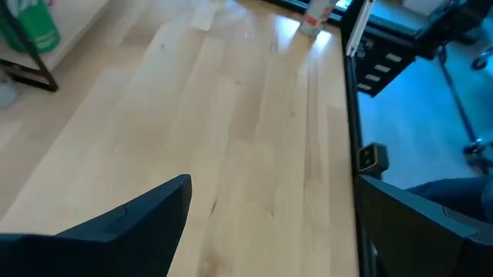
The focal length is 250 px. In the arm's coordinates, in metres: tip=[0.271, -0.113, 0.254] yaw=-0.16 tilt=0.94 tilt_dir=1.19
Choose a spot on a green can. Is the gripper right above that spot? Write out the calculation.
Green can: at (40, 20)
Going straight down, the gripper lands at: (198, 257)
Gap right in the image: about -0.245 m
Gap up in the image: about 0.258 m
Image right, in the arm's axes = (cos(yaw), sin(yaw)) = (cos(-0.16), sin(-0.16)) = (0.987, -0.159)
Image up, in the arm's axes = (-sin(yaw), cos(yaw)) = (0.159, 0.987)
Move = gap right * image right + gap up * image up = -0.245 * (0.987, -0.159) + 0.258 * (0.159, 0.987) = (-0.201, 0.294) m
Target = tip + move = (0.271, -0.113) + (-0.201, 0.294) = (0.070, 0.181) m
Length of the move = sqrt((-0.201)^2 + 0.294^2) = 0.356 m
Lined up (within 0.02 m)? 0.356 >= 0.02, so no
